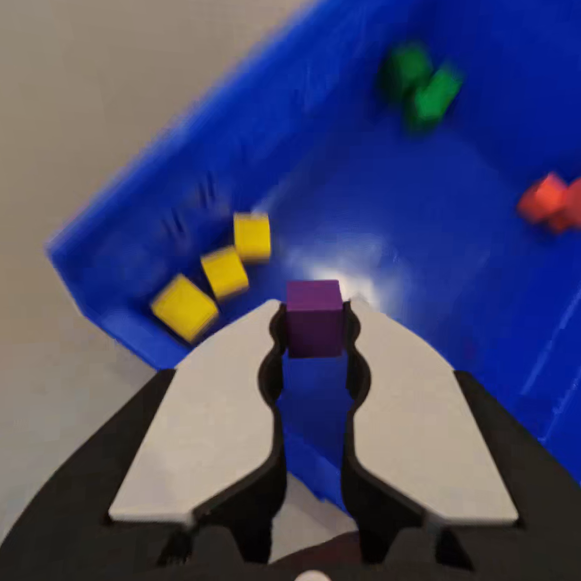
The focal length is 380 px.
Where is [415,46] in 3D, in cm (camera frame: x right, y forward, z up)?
(8.8, 28.1, 16.7)

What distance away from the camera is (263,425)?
7.6cm

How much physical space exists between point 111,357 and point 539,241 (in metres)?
0.31

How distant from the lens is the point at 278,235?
0.829ft

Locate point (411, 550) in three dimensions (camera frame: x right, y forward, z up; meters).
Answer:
(0.018, 0.052, -0.039)

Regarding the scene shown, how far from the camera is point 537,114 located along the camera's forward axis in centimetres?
26.5

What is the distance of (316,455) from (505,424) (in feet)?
0.40

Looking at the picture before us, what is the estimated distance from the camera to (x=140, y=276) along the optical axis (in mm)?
184

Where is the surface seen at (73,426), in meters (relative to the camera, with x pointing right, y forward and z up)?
(-0.118, 0.209, -0.076)

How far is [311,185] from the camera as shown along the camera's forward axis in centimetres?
26.5

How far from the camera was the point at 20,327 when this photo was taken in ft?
0.71

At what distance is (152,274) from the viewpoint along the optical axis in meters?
0.19

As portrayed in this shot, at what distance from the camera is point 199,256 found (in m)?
0.23

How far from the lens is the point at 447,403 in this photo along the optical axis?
0.262ft

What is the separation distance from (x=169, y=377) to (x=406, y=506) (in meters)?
0.06
